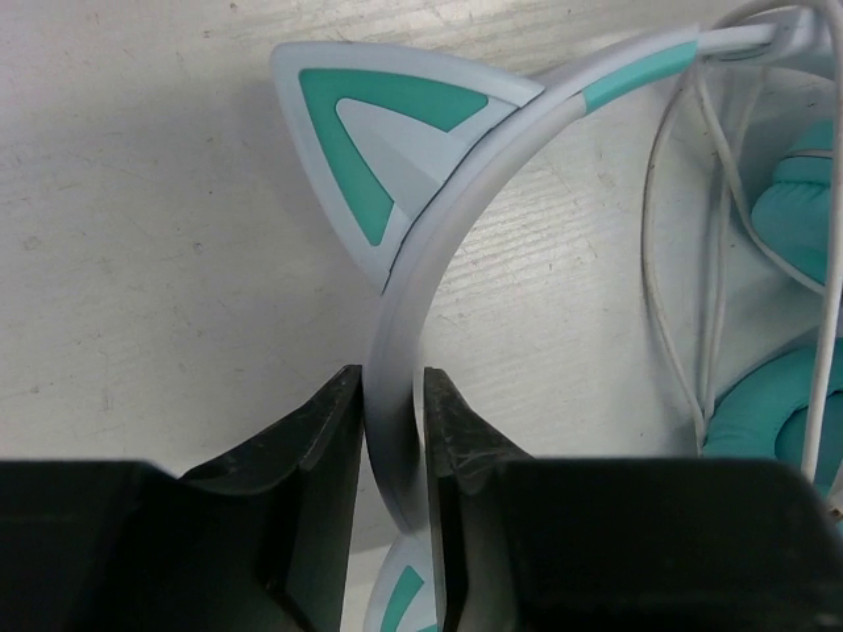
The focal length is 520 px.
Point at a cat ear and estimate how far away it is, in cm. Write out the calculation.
Location: (385, 119)
Edge pixels: (281, 45), (447, 177)
Size in the image = √((447 − 281)² + (177 − 45)²) = 212 px
True size ≈ 4.3 cm
Distance from the camera = focal length × true size ÷ size in the image = 520 × 4.3 ÷ 212 = 10.5 cm
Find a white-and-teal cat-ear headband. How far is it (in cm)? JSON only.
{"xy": [411, 137], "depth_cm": 10.8}
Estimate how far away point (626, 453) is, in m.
0.191
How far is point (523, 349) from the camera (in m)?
0.167
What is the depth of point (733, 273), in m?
0.167
